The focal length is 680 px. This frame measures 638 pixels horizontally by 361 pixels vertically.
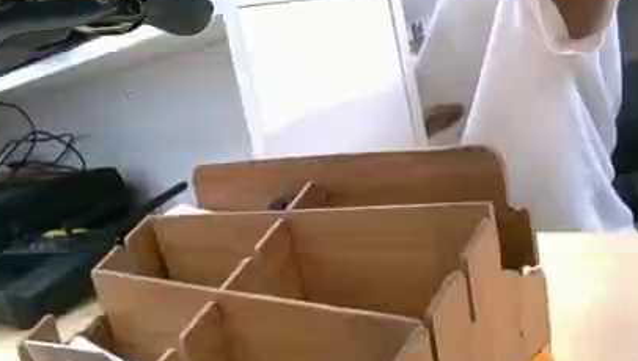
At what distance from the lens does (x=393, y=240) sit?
26.3 centimetres

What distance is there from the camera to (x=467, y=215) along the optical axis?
0.789 ft

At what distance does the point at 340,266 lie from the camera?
0.928 ft

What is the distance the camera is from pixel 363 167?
302mm

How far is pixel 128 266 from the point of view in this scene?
0.354m
